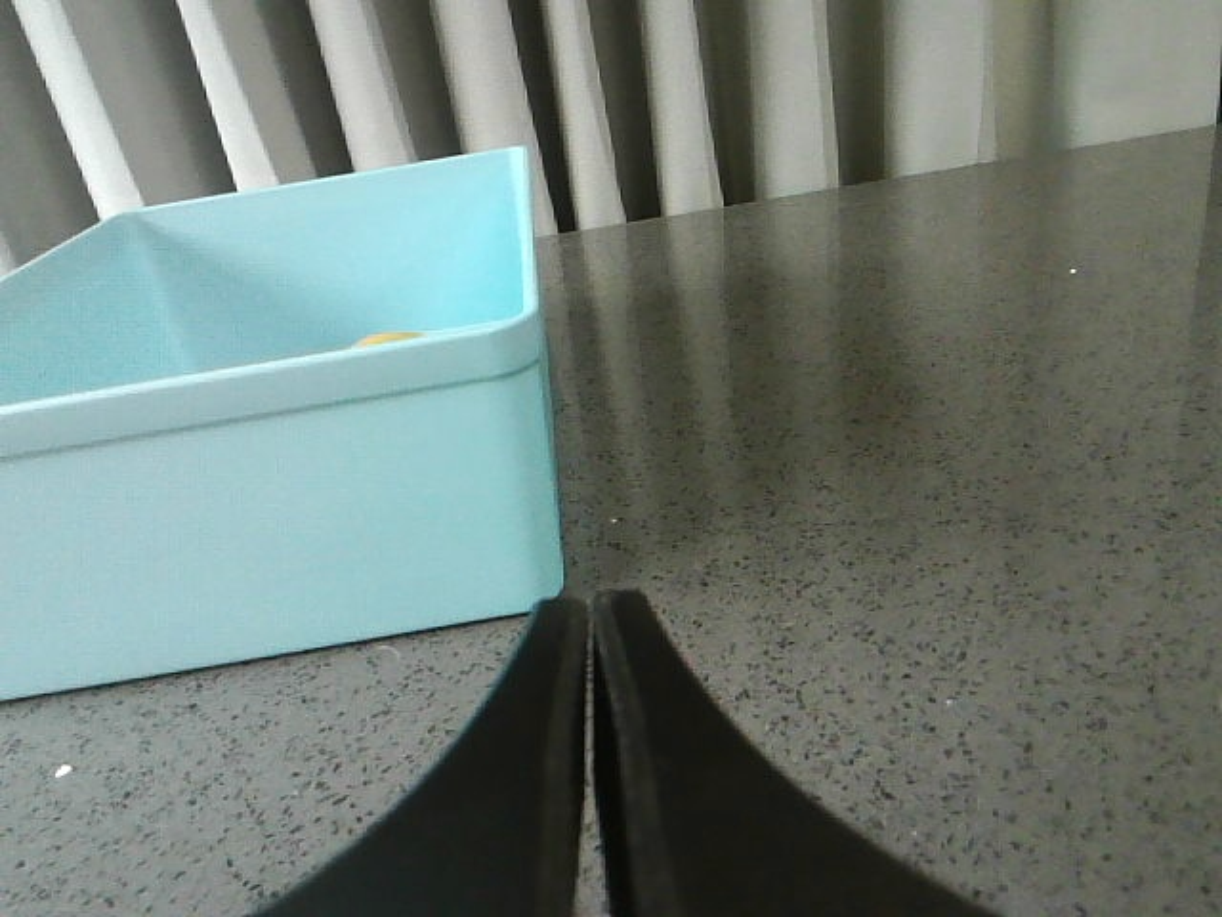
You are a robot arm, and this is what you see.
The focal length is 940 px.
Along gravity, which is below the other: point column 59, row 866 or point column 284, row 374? Point column 59, row 866.
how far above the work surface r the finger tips About 10.9 cm.
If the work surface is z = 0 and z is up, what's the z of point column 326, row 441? About 8.1 cm.
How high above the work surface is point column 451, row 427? About 7.9 cm.
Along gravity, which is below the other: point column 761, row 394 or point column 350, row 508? Point column 761, row 394.
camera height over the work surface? About 19.0 cm.
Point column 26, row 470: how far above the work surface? About 8.9 cm.
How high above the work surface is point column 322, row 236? About 7.0 cm.
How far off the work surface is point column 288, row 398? About 9.6 cm.
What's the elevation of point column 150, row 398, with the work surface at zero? About 10.4 cm.
